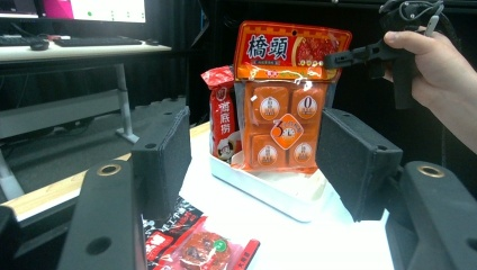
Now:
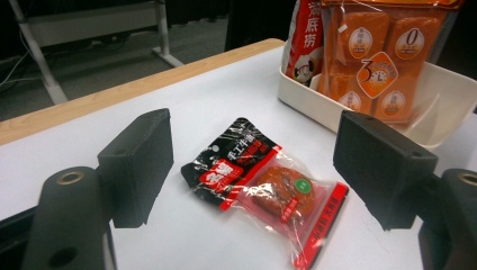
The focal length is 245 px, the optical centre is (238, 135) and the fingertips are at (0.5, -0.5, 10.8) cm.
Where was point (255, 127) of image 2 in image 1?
[186, 201]
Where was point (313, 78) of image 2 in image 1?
[232, 156]
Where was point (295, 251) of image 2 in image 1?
out of view
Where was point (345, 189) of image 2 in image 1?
[257, 244]
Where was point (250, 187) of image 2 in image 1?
[177, 253]
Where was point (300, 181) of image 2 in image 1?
[218, 242]
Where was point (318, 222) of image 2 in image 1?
out of view
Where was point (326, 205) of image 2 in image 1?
[239, 259]
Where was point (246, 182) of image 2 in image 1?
[175, 249]
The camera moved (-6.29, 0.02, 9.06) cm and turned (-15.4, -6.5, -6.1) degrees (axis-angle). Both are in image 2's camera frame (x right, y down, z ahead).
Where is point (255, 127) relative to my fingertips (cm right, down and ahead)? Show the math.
Same point in image 1: (186, 201)
Lens distortion: small
Corrected for the turn = (186, 201) rotated by (15.4, 6.5, 6.1) degrees = (213, 129)
Parallax in x = 213 - 255 = -42 px
Pixels from centre = 213 - 238 = -25 px
Depth = (focal length * move right - pixels from centre * move ahead) / parallax = (245 * (-6.29) - (-25) * 9.06) / (-42) = (-1541.05 - (-226.5)) / (-42) = -1314.55 / (-42) = 31.3 cm
Right of the camera = (x - centre x) * depth / focal length = (255 - 238) * 31.3 / 245 = 2.2 cm
Down from the camera = (y - centre y) * depth / focal length = (127 - 135) * 31.3 / 245 = -1.0 cm
Offset = (right, down, depth) - fingertips = (2.2, -1.0, 31.3) - (0.5, -0.5, 10.8) = (1.7, -0.5, 20.5) cm
Between the fingers? no
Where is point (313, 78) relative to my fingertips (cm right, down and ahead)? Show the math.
Same point in image 1: (232, 156)
Lens distortion: small
Corrected for the turn = (232, 156) rotated by (15.4, 6.5, 6.1) degrees = (261, 90)
Parallax in x = 261 - 313 = -52 px
Pixels from centre = 261 - 238 = 23 px
Depth = (focal length * move right - pixels from centre * move ahead) / parallax = (245 * (-6.29) - 23 * 9.06) / (-52) = (-1541.05 - 208.38) / (-52) = -1749.43 / (-52) = 33.6 cm
Right of the camera = (x - centre x) * depth / focal length = (313 - 238) * 33.6 / 245 = 10.3 cm
Down from the camera = (y - centre y) * depth / focal length = (78 - 135) * 33.6 / 245 = -7.8 cm
Offset = (right, down, depth) - fingertips = (10.3, -7.8, 33.6) - (0.5, -0.5, 10.8) = (9.8, -7.3, 22.8) cm
Between the fingers? no
